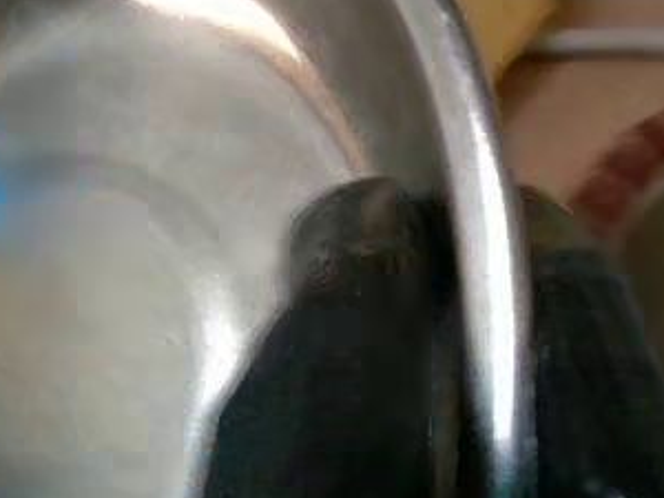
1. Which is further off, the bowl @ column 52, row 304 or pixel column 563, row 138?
Pixel column 563, row 138.
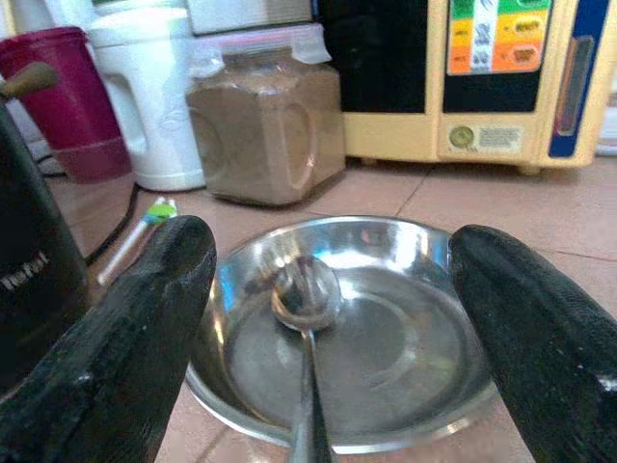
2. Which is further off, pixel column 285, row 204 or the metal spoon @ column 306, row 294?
Pixel column 285, row 204.
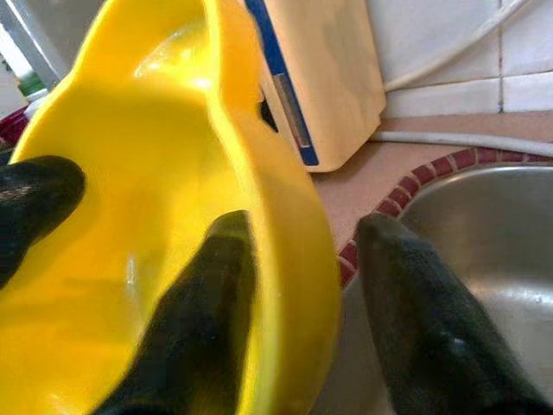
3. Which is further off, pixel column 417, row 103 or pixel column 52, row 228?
Pixel column 417, row 103.
